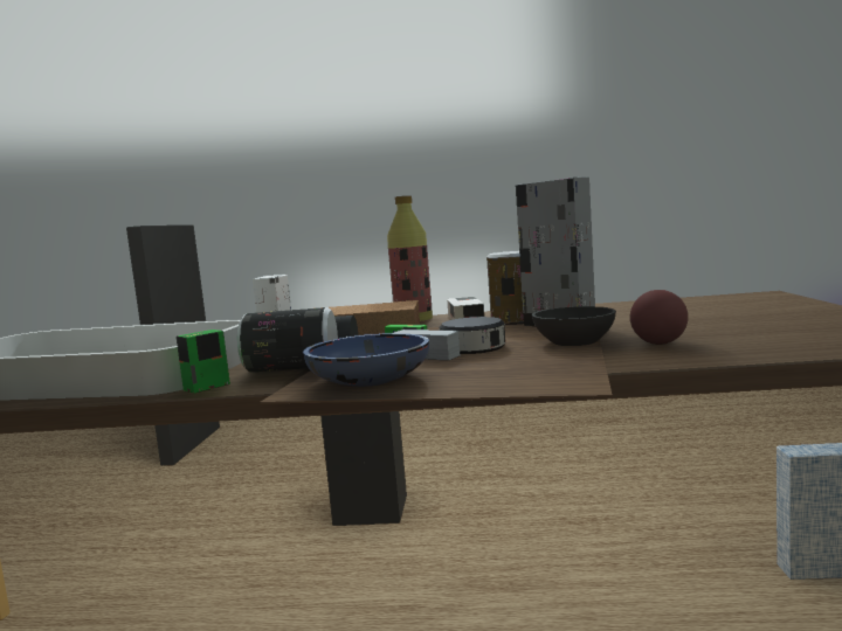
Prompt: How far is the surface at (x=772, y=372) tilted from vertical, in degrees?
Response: 1°

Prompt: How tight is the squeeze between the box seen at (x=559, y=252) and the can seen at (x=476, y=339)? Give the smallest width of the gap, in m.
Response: 0.118 meters

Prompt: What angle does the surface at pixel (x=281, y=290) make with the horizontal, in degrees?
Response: 89°

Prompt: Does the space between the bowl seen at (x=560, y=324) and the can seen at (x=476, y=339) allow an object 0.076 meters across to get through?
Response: No

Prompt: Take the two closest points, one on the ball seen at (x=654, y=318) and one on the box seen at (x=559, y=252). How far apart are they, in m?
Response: 0.108 meters

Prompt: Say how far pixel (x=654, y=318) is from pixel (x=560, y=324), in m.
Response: 0.107 meters

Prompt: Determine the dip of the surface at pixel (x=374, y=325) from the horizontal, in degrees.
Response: 90°

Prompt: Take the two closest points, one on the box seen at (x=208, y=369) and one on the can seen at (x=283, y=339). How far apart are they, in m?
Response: 0.020 meters

